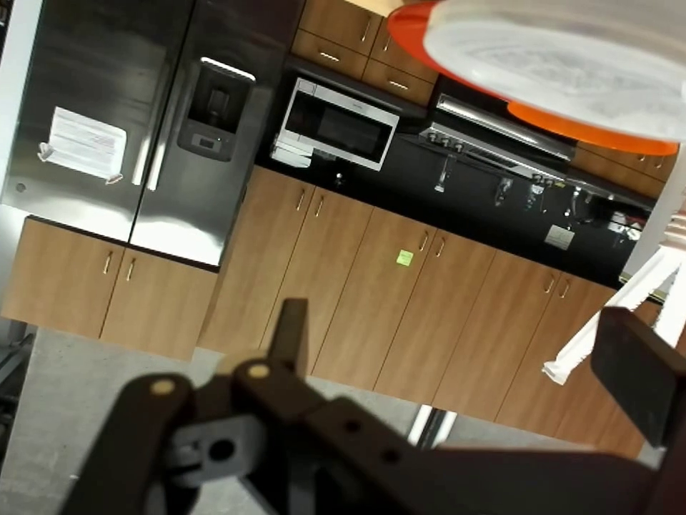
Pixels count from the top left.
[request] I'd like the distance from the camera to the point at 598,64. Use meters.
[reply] 0.11 m
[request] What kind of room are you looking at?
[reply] A kitchen
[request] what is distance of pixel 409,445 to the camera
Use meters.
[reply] 0.08 m
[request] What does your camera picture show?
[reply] It shows a tilted view of a kitchen with wooden cabinets, a fridge and a microwave, with my dark gripper in the foreground.
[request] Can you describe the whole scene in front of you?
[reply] I see a kitchen, which looks upside down and tilted from my camera, with wooden cabinets, a dark double-door fridge with paper stuck to it, and a microwave on a black counter. Blurry white and orange rounded objects are close to me at the top of the view. Dark gripper parts fill much of the lower edge.
